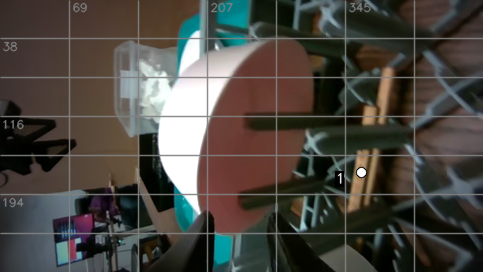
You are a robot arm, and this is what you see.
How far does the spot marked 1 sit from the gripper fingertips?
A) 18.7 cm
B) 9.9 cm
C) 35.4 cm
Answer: B
